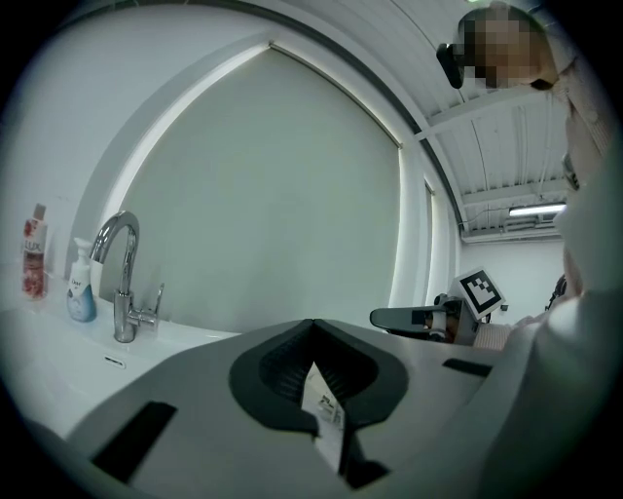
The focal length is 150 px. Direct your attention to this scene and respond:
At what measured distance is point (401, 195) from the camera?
1.166m

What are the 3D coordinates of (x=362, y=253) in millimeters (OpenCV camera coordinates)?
(296, 23, 822)

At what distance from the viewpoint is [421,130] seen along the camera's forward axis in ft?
3.654

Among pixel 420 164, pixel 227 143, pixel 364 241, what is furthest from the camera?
pixel 420 164

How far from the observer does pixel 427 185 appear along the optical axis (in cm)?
163.4

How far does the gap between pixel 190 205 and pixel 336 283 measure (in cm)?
68.4

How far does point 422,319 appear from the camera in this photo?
15.9cm

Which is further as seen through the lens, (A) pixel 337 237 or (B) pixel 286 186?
(A) pixel 337 237

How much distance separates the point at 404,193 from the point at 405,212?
204mm

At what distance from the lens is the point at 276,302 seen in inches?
21.27

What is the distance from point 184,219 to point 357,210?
81.7cm

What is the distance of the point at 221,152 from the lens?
0.447m

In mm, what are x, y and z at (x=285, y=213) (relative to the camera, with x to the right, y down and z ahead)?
(-103, -145, 578)

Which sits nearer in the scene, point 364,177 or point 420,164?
point 364,177

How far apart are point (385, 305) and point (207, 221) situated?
113.4 centimetres

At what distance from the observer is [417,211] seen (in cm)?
103.9

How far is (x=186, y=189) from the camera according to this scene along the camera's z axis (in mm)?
388

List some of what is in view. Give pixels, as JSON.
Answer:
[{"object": "soap dispenser", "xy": [81, 292]}]
